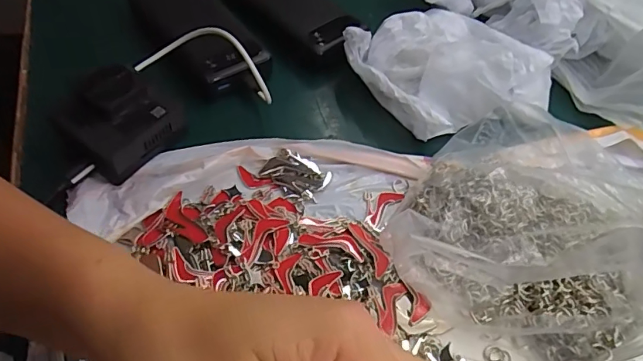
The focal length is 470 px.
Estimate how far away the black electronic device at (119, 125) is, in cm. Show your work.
Edge pixels: (81, 78), (155, 155)
Actual size ≈ 8.2 cm
Size in pixels = √((155 − 81)² + (155 − 78)²) = 107 px
Distance = focal length × actual size ÷ size in pixels = 470 × 8.2 ÷ 107 = 36.0 cm
